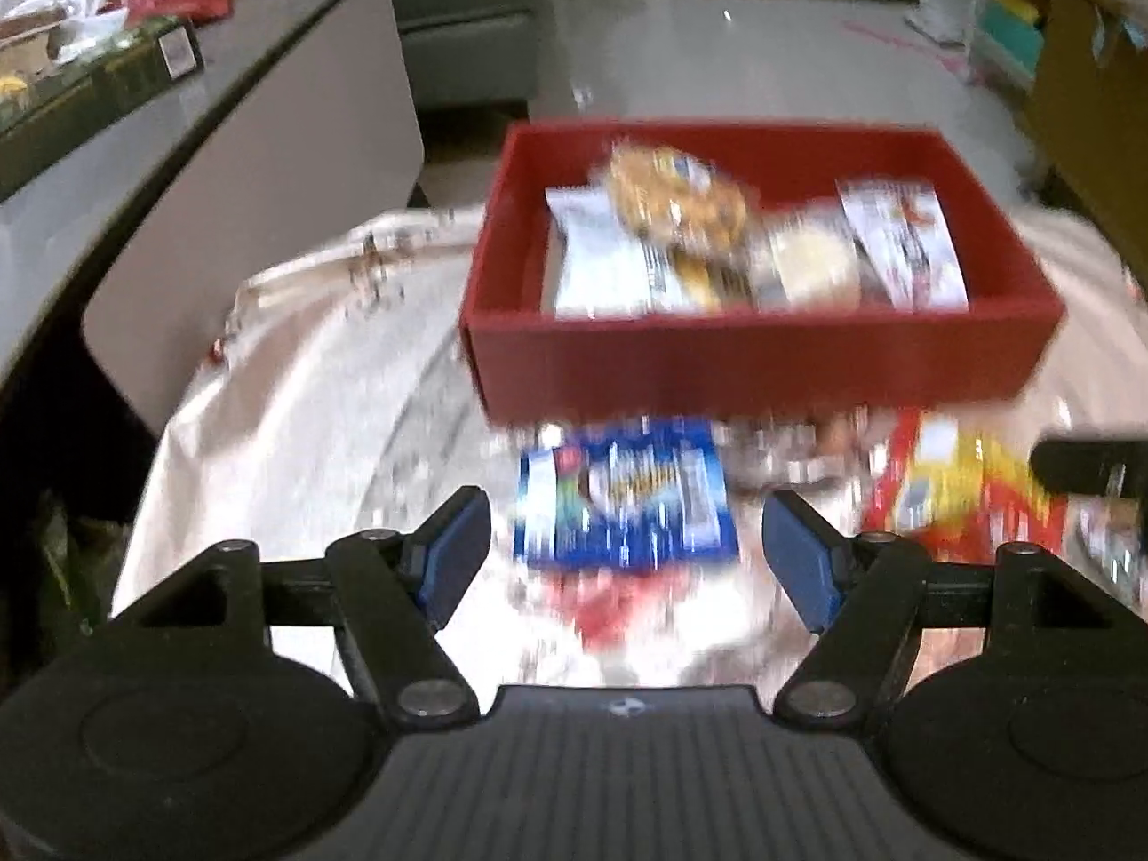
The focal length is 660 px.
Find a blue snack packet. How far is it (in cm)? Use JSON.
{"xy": [612, 498], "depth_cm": 27.0}
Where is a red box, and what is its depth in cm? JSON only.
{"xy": [745, 362], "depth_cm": 28.3}
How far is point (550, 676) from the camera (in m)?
0.231
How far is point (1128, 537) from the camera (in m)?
0.234
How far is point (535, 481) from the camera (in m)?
0.284
